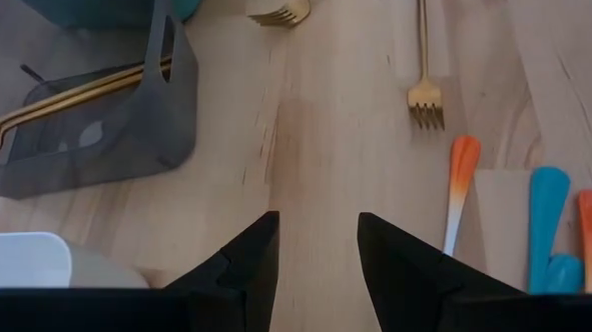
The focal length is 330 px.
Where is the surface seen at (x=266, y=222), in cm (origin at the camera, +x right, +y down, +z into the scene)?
(-0.9, 1.7, 9.5)

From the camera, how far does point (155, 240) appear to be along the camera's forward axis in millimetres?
226

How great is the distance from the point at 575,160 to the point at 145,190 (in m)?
0.30

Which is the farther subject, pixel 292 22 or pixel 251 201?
pixel 292 22

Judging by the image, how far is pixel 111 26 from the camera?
0.32 meters

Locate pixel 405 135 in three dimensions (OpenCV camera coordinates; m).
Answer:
(0.078, -0.022, 0.233)

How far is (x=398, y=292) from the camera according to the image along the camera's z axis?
7.6 cm

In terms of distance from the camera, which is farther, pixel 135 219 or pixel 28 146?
pixel 28 146

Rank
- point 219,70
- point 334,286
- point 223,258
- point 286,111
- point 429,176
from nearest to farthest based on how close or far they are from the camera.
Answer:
point 223,258 < point 334,286 < point 429,176 < point 286,111 < point 219,70

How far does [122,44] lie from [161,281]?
0.789 feet

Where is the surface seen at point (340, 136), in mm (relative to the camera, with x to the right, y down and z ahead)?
(32, -22, 241)

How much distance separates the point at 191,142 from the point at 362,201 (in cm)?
13.7

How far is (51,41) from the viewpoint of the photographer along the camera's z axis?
340 mm

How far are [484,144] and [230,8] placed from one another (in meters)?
0.26

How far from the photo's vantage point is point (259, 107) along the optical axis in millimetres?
263

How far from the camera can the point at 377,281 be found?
0.09 metres

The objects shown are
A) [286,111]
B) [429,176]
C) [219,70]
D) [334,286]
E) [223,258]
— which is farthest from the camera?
[219,70]

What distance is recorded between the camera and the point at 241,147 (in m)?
0.25

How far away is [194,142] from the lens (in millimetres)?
258

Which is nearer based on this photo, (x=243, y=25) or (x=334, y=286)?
(x=334, y=286)

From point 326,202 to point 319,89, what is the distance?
0.10m

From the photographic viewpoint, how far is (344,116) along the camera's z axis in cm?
24.8

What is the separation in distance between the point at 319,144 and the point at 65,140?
0.22 m
